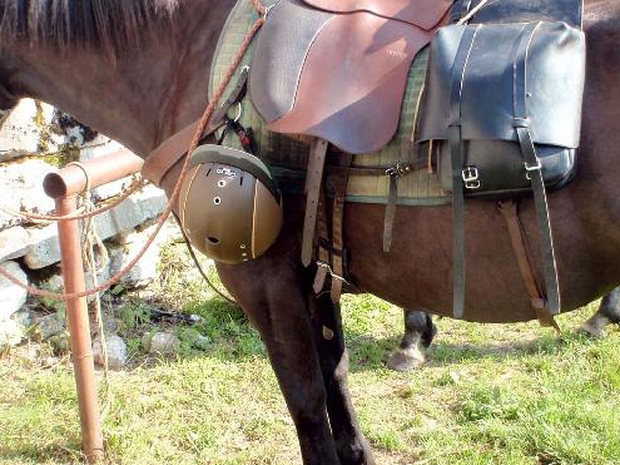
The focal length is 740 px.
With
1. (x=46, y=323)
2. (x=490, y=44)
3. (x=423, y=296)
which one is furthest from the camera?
(x=46, y=323)

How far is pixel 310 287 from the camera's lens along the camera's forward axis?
7.57 ft

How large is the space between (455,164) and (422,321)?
2223 millimetres

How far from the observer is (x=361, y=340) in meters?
4.25

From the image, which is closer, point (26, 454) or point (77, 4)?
point (77, 4)

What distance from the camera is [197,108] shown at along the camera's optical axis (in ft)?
7.41

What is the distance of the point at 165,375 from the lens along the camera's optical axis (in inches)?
153

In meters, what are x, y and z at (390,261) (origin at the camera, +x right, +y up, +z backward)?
(0.23, -0.08, -2.08)

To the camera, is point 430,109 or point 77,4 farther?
point 77,4

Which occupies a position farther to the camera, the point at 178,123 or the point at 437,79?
the point at 178,123

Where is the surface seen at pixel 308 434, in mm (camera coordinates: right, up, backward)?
(-1, -665, -2441)

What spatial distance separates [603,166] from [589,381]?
2090 millimetres

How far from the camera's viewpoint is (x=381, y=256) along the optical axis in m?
2.09

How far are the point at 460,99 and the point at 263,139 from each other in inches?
23.7

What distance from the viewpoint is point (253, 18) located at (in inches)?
85.1

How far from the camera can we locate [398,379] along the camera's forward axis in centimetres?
379

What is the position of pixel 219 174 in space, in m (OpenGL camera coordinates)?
(-0.24, 0.15, -1.98)

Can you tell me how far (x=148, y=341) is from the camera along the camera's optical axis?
4.18m

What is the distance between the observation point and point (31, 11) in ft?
7.91

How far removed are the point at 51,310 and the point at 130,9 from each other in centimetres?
239

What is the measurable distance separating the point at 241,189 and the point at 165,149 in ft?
1.33

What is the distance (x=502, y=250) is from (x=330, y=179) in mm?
508

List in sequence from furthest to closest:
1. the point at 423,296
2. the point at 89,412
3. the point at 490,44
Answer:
the point at 89,412, the point at 423,296, the point at 490,44
